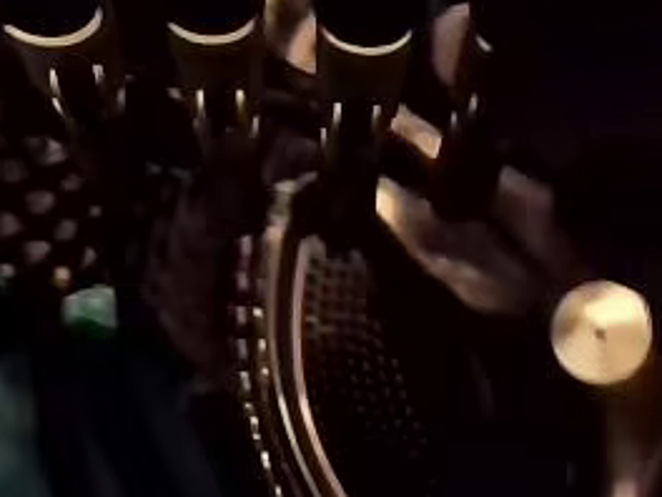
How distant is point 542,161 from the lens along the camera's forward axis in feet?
0.26

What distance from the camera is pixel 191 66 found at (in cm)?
11.4

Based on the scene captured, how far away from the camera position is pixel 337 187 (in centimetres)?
9.8

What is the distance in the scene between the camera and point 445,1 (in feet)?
0.28

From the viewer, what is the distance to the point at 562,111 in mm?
84

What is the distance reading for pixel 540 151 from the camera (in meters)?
0.08
